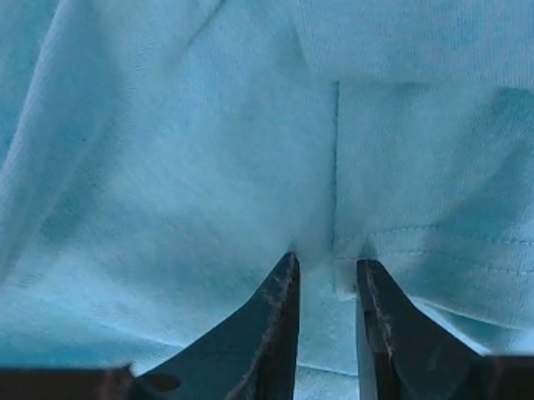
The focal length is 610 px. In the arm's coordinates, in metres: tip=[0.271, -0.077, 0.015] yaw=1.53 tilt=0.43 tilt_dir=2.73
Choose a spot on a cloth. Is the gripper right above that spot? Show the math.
Cloth: pixel (513, 64)
Where the gripper would land: (330, 273)
Gap right in the picture: about 0.032 m
Gap up in the picture: about 0.055 m
Picture right, in the arm's axes = (cos(yaw), sin(yaw)) = (cos(1.53), sin(1.53)) = (0.041, 0.999)
Picture up, in the arm's axes = (-sin(yaw), cos(yaw)) = (-0.999, 0.041)
Move = gap right * picture right + gap up * picture up = 0.032 * (0.041, 0.999) + 0.055 * (-0.999, 0.041) = (-0.054, 0.034) m
New position = tip + move = (0.271, -0.077) + (-0.054, 0.034) = (0.217, -0.043) m
Length of the move = sqrt((-0.054)^2 + 0.034^2) = 0.064 m
Lined up (within 0.02 m)? 0.064 >= 0.02, so no
